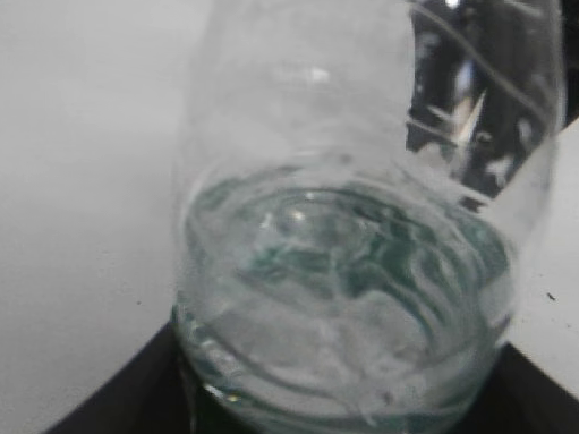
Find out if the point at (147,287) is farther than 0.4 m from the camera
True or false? False.
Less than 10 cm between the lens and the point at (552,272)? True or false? False.
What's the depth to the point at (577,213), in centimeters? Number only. 29.7
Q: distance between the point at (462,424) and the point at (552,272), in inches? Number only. 6.6
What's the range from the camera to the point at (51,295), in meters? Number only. 0.210
